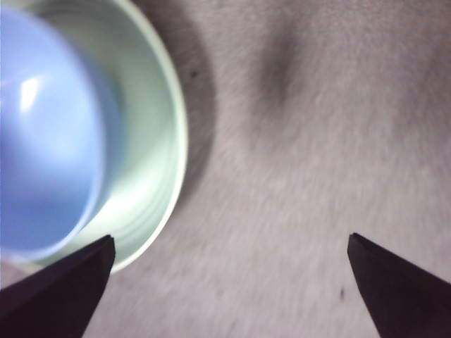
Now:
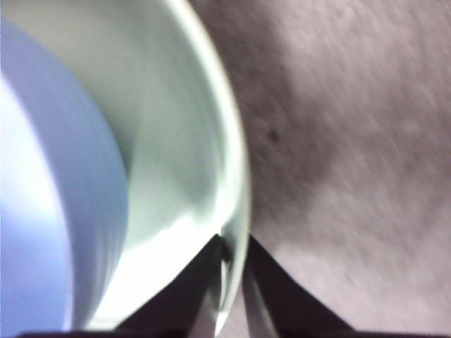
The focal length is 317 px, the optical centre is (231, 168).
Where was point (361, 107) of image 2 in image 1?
[231, 45]
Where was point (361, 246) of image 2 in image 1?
[254, 126]
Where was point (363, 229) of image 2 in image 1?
[252, 115]
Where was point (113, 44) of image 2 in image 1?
[91, 44]
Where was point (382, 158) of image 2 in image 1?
[250, 70]
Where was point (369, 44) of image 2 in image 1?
[225, 10]
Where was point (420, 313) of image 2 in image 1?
[296, 156]
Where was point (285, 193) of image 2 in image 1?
[206, 107]
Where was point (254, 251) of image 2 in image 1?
on the gripper
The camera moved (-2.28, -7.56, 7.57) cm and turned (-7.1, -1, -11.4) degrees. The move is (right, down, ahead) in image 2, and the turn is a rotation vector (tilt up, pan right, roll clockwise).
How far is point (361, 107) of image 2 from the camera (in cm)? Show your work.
Match in image 1: (231, 45)
Lens distortion: small
Corrected for the turn = (231, 45) rotated by (7.1, 1, 11.4) degrees = (266, 1)
Shift in y = 1 - 107 = -106 px
Pixels from centre = 1 - 168 = -167 px
Depth = (focal length · move down - pixels from centre · move ahead) / shift = (317 · (-7.56) - (-167) · 7.57) / (-106) = (-2396.52 - (-1264.19)) / (-106) = -1132.33 / (-106) = 10.7 cm
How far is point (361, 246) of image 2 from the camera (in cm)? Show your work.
Match in image 1: (254, 126)
Lens distortion: small
Corrected for the turn = (254, 126) rotated by (7.1, 1, 11.4) degrees = (272, 91)
Shift in y = 91 - 246 = -155 px
Pixels from centre = 91 - 168 = -77 px
Depth = (focal length · move down - pixels from centre · move ahead) / shift = (317 · (-7.56) - (-77) · 7.57) / (-155) = (-2396.52 - (-582.89)) / (-155) = -1813.63 / (-155) = 11.7 cm
